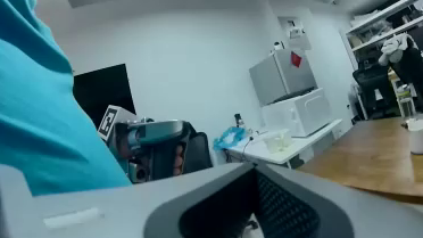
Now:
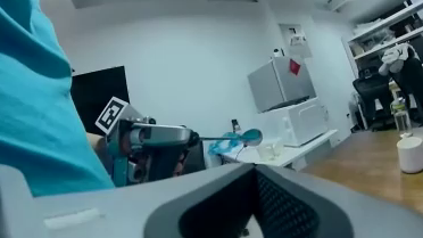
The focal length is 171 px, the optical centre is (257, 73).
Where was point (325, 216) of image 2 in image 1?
on the gripper
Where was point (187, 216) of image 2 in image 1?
on the gripper
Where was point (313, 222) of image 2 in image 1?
on the gripper
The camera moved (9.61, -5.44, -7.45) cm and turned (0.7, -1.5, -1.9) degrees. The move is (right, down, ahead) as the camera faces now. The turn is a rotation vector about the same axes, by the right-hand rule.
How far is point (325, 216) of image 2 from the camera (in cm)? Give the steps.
In image 1: it moves with the camera, so can't triangulate
Estimated depth ≈ 5.1 cm
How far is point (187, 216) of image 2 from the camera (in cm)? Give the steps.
In image 1: it moves with the camera, so can't triangulate
Estimated depth ≈ 5.4 cm
